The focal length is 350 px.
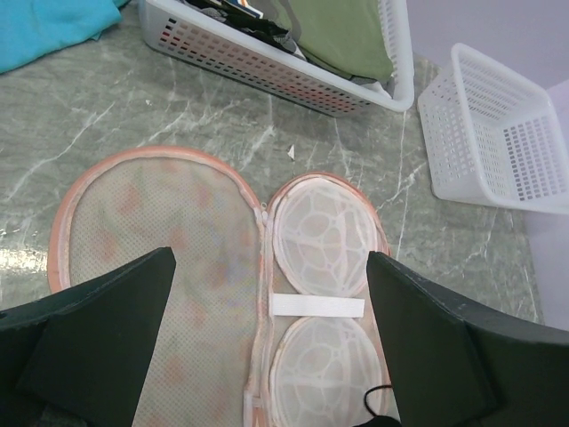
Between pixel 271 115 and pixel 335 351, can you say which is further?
pixel 271 115

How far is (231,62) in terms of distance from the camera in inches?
14.69

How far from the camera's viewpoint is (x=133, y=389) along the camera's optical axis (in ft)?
0.37

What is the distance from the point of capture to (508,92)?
66.4 cm

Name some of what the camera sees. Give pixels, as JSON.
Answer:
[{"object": "white band", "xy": [317, 307]}]

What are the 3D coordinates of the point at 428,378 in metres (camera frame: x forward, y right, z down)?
(0.087, 0.037, 0.041)

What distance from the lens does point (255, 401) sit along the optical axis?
1.082ft

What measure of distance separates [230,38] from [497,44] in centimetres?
58.8

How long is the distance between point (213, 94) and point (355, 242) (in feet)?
0.82

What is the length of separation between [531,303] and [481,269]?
170mm

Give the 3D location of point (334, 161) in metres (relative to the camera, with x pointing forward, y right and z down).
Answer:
(0.482, 0.071, -0.075)

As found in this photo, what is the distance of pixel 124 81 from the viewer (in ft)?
1.16

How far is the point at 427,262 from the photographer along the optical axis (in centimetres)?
53.6

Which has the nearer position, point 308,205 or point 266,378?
point 266,378

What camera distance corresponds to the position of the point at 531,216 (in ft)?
2.50

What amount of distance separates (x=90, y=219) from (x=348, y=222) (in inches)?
11.49

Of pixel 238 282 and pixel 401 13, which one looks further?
pixel 401 13

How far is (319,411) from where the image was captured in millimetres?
369
